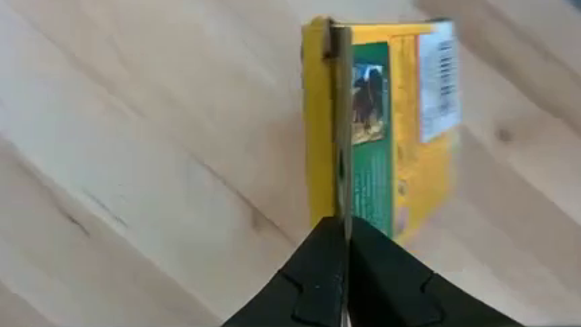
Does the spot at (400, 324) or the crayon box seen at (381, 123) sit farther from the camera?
crayon box seen at (381, 123)
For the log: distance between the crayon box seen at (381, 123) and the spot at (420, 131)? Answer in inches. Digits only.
1.1
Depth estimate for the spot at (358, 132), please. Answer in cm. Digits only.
11.2
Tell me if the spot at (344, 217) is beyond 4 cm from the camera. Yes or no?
yes
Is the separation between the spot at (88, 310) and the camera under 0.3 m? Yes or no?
yes
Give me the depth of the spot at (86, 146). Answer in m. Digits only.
0.193
